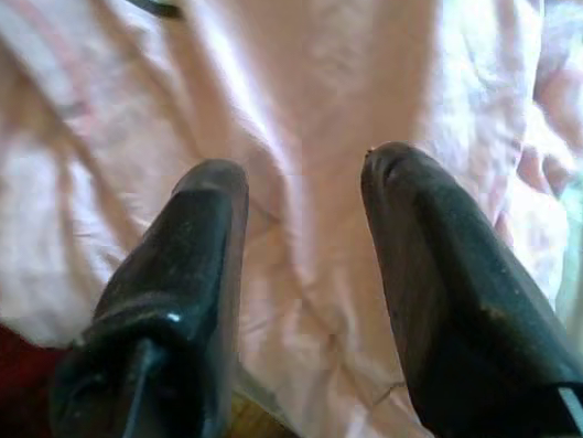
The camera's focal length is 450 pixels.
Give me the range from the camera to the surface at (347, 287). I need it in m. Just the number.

0.198

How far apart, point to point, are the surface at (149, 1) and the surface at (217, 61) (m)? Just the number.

0.057

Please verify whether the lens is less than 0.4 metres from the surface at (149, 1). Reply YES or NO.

YES.

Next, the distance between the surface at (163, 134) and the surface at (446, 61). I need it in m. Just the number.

0.139

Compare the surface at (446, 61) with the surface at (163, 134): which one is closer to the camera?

surface at (446, 61)

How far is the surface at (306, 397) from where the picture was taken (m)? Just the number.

0.210

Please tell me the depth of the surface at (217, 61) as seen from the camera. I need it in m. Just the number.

0.221

